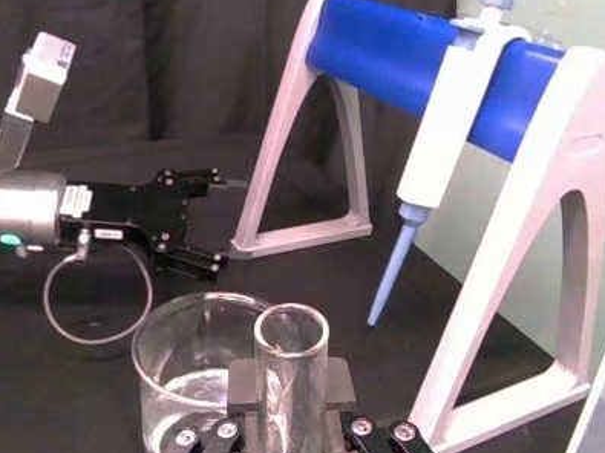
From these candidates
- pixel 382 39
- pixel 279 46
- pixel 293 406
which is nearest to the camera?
pixel 293 406

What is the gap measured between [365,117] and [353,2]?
51.8 cm

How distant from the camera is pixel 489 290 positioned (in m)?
0.375

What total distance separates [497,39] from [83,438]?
37.7cm

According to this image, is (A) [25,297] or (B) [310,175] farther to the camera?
(B) [310,175]

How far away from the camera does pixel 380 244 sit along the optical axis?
27.23 inches

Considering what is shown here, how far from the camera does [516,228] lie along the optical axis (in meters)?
0.358

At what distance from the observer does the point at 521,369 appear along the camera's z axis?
20.94 inches

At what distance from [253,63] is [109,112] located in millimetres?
234

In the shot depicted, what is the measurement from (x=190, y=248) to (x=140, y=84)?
1.601 ft

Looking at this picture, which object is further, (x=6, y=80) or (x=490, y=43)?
(x=6, y=80)

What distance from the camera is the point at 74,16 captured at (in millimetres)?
776

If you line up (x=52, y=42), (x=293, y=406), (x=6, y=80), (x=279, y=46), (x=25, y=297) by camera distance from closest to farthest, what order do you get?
(x=293, y=406), (x=52, y=42), (x=25, y=297), (x=6, y=80), (x=279, y=46)

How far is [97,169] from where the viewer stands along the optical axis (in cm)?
80.8

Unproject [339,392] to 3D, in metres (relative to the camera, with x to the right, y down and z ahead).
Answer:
(0.008, 0.040, 0.149)

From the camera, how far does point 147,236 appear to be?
1.479ft

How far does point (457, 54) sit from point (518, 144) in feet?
0.214

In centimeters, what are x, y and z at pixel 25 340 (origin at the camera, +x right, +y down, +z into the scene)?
(-23.2, 9.6, 49.2)

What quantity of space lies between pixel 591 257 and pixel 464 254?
0.670 m

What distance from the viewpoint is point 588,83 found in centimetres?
33.3

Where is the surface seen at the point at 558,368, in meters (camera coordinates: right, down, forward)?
(0.199, 0.110, 0.502)

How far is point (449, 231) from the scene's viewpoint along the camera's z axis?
1105mm

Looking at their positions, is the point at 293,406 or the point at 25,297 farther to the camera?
the point at 25,297
